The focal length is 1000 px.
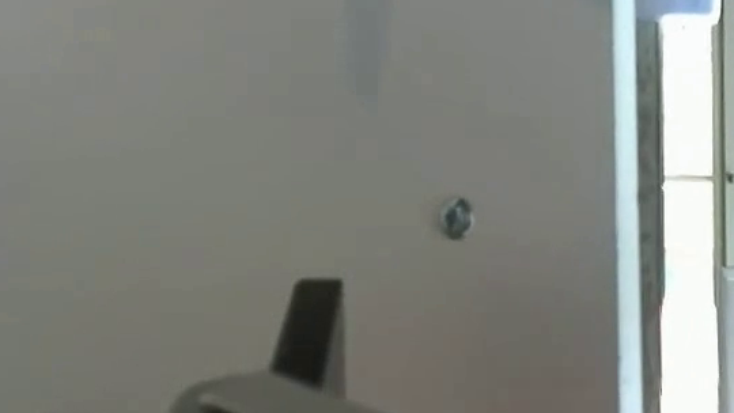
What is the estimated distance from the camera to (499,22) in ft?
0.605

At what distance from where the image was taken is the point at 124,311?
0.246 metres

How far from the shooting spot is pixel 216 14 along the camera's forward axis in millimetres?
231

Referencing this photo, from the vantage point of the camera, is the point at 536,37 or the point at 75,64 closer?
the point at 536,37

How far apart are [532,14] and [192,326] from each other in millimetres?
107

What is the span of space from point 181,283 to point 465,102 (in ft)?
0.281

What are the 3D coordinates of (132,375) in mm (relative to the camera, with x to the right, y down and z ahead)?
(-56, 40, 244)

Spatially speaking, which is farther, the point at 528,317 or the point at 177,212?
the point at 177,212

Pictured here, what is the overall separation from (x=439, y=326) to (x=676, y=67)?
9.171ft

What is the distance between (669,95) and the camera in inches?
110.47

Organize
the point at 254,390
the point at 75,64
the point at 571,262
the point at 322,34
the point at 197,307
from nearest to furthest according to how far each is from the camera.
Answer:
the point at 254,390
the point at 571,262
the point at 322,34
the point at 197,307
the point at 75,64

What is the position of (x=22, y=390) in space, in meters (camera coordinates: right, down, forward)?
(-0.090, 0.048, 0.269)

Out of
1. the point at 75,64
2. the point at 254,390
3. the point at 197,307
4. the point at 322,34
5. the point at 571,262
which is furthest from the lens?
the point at 75,64

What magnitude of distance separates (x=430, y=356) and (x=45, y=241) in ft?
0.402

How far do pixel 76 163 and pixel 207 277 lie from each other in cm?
5.5

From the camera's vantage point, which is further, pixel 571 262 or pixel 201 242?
pixel 201 242

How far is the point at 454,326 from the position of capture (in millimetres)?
187

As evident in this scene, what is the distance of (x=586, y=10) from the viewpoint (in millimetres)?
174

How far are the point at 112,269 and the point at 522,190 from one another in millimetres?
116

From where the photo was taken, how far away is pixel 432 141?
7.57 inches

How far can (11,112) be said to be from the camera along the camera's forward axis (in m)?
0.275

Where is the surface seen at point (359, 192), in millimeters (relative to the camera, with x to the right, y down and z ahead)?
(-1, -3, 203)

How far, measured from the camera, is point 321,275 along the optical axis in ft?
0.684
